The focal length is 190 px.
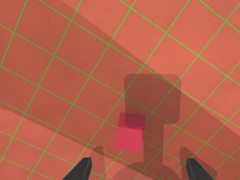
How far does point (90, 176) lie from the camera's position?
0.565ft

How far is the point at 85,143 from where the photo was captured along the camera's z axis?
0.157 m

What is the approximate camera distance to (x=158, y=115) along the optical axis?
140 millimetres

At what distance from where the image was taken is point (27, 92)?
0.143 meters

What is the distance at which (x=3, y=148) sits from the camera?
0.548 ft

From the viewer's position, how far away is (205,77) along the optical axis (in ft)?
0.406

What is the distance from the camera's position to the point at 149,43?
11.9 cm

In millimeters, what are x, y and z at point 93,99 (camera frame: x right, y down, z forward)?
(-18, 7, 140)

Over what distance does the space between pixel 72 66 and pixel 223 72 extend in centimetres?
10.0

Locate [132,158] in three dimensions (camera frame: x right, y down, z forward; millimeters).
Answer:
(11, 55, 160)

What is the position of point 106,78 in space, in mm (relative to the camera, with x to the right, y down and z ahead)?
(-8, -8, 132)

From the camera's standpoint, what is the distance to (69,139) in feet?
0.515

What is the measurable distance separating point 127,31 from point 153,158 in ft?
0.338

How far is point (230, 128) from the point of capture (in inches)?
5.46
